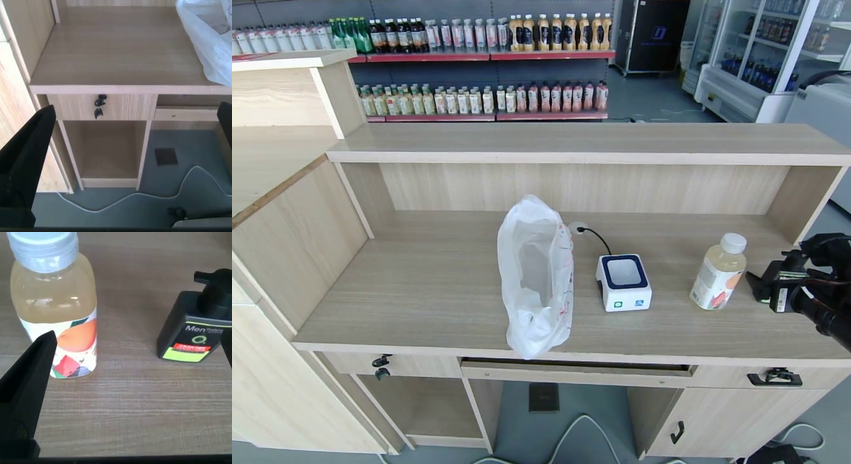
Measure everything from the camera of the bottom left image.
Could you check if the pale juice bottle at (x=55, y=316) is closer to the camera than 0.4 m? Yes.
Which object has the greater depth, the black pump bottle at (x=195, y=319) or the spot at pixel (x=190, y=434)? The more distant is the spot at pixel (x=190, y=434).
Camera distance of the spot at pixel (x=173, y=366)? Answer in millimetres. 292 mm or so.
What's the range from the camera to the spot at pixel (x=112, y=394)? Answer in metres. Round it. Depth: 0.27 m.
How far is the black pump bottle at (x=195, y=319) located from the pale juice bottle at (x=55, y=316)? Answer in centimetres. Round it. Just about 13 cm.
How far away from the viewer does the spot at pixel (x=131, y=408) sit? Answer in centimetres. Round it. Somewhere near 26 cm.
